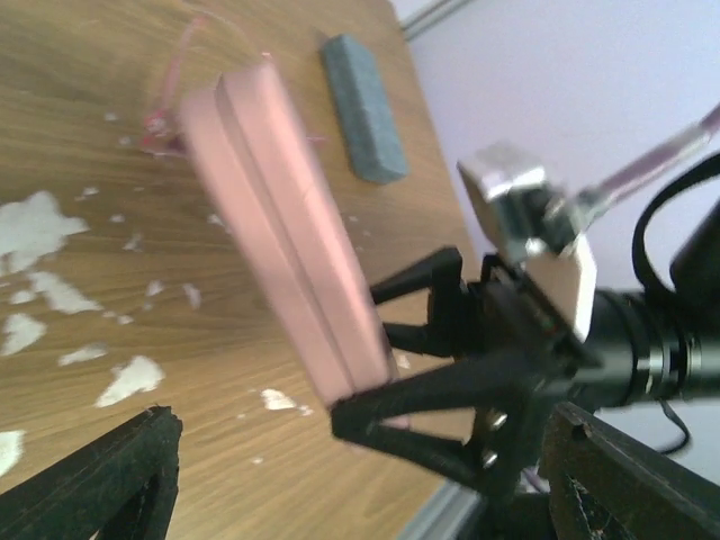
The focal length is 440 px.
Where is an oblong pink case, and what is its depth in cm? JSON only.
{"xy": [253, 158], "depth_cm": 12.9}
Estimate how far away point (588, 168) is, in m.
0.691
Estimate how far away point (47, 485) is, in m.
0.063
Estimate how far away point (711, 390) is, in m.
0.197
